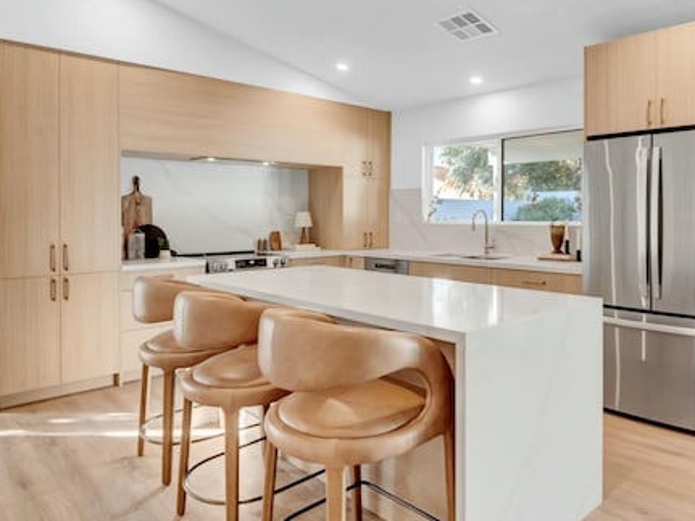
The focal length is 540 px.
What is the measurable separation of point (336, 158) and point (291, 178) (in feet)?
2.06

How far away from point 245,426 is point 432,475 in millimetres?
1538

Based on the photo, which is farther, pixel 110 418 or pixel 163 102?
pixel 163 102

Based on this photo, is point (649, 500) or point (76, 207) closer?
point (649, 500)

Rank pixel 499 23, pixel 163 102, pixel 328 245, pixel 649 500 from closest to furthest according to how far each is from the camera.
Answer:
pixel 649 500
pixel 499 23
pixel 163 102
pixel 328 245

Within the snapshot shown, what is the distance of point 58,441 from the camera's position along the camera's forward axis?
3201 mm

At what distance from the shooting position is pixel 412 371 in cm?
207

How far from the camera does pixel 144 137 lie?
4149 millimetres

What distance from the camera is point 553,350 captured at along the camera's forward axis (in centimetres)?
183

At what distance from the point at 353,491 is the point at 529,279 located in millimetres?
2137

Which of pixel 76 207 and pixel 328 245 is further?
pixel 328 245

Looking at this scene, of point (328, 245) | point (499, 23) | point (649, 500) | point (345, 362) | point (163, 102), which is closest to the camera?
point (345, 362)

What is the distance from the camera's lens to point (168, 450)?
2582mm

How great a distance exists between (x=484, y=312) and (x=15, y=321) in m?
3.24

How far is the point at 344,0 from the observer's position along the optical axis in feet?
11.8

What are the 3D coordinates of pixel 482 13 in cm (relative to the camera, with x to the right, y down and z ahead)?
(89, -163, 341)

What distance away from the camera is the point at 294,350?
1473mm

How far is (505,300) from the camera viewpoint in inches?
79.6

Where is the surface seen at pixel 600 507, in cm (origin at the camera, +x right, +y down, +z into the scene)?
(106, 103, 222)

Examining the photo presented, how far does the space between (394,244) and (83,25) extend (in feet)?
10.9

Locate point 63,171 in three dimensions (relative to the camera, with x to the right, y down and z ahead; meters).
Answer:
(-1.90, -0.61, 3.84)

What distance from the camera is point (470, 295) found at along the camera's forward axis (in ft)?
7.00

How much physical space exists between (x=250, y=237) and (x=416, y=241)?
5.40 ft
